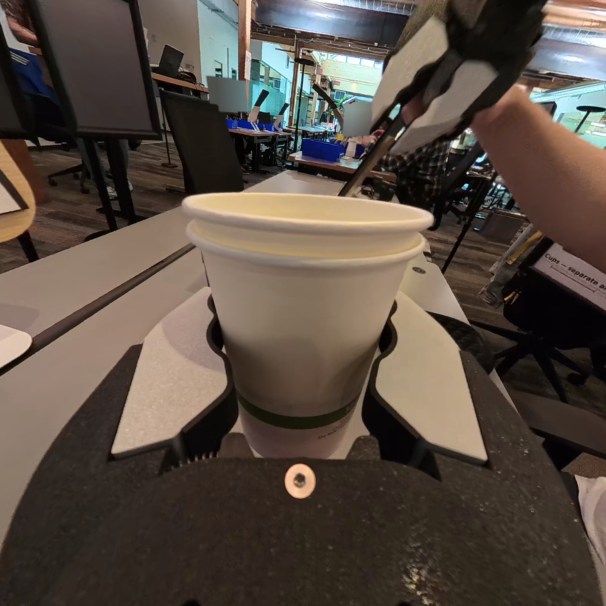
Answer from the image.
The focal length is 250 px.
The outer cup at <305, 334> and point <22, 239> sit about 116.7 centimetres from each other.
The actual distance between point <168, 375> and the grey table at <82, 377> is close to 28.1 centimetres.
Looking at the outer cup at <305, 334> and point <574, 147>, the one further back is point <574, 147>.
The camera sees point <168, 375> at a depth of 7.5 centimetres.
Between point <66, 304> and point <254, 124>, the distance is 486.7 centimetres.
